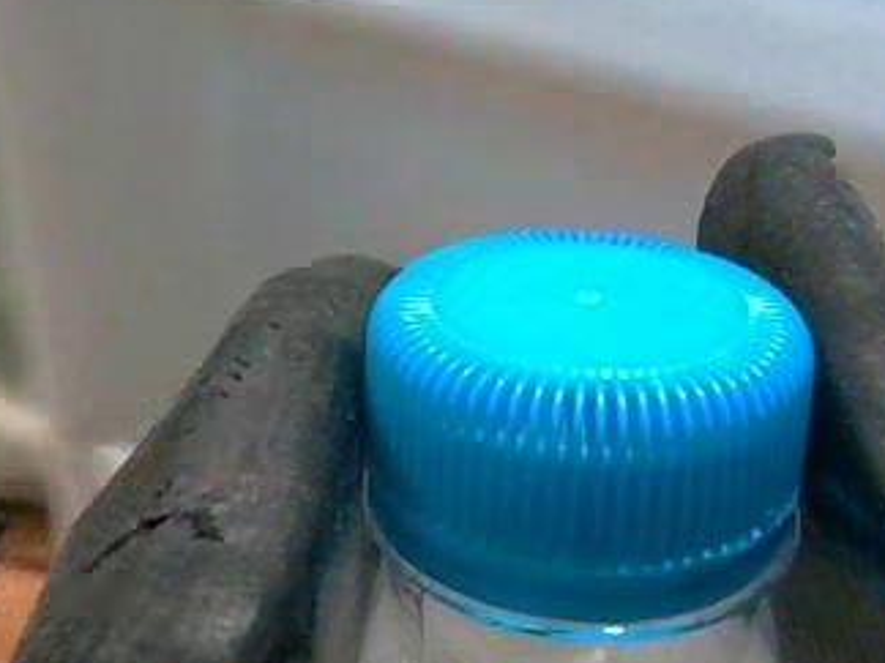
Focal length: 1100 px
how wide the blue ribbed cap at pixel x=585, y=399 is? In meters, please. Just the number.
0.03
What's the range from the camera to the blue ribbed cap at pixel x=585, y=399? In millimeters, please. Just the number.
64
